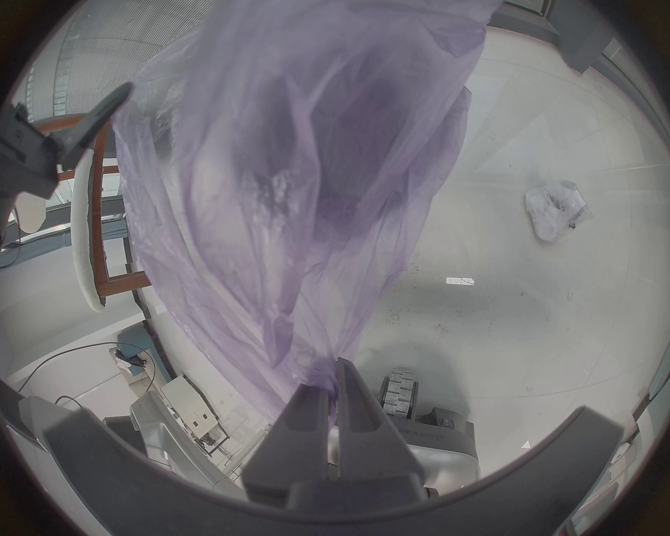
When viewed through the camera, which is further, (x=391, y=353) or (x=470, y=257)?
(x=391, y=353)

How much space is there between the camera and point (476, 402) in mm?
323

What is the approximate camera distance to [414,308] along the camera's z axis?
0.353 meters

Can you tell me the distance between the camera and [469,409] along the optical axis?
334mm

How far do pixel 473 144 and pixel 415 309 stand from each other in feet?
1.109

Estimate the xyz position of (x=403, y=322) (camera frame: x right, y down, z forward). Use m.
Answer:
(0.151, 0.119, 0.370)

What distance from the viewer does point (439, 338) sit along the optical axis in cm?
34.2

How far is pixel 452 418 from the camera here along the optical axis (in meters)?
0.284

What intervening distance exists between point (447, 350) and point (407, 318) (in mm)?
123

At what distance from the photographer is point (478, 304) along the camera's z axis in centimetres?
29.5

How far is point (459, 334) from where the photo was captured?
0.322 metres

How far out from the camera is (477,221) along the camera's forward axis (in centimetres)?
26.6

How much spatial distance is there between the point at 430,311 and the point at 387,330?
105 millimetres

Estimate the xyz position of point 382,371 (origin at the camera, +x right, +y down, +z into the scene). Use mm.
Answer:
(124, 262, 416)

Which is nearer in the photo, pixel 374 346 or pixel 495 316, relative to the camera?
pixel 495 316

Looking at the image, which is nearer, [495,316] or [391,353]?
[495,316]

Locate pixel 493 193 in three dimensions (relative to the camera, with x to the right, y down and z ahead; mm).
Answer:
(282, -133, 241)

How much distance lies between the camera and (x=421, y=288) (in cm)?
33.8

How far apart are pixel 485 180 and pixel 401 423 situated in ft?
1.493

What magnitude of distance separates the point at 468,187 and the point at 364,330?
0.369 metres

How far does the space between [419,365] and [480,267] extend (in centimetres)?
25.8
